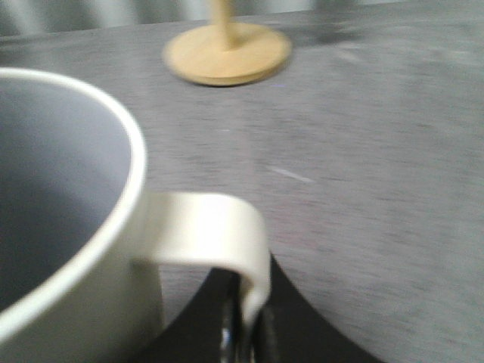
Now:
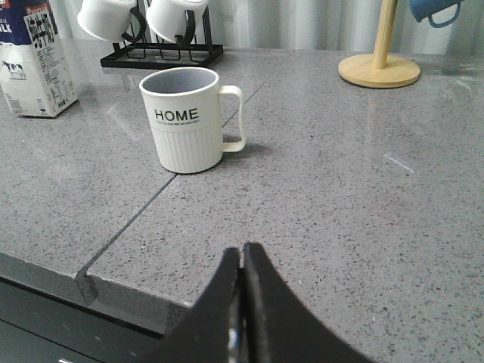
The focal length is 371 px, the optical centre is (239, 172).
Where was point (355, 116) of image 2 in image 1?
[204, 152]
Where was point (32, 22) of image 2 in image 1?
out of view
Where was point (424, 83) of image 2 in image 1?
[298, 65]
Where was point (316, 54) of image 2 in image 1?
[139, 33]
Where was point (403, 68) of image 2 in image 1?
[263, 43]
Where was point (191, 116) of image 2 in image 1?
out of view
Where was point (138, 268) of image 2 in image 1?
out of view
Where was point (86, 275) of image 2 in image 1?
out of view
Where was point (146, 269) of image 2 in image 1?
out of view
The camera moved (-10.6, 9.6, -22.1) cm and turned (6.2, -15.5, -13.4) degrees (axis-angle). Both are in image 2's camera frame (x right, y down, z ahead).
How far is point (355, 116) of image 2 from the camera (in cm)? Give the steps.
Same point in image 1: (204, 152)
Lens distortion: small
Without the rotation = (204, 152) rotated by (-6.2, 15.5, 13.4) degrees = (305, 196)
Shift in y = 196 − 116 = 80 px
Pixels from centre = 196 − 172 = 24 px
Depth = (focal length × move down − pixels from centre × move ahead) / shift = (371 × 9.6 − 24 × (-22.1)) / 80 = (3561.6 − (-530.4)) / 80 = 4092 / 80 = 51.1 cm
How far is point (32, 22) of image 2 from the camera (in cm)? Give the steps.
Same point in image 1: out of view, so can't triangulate
Depth by eye ≈ 50.3 cm
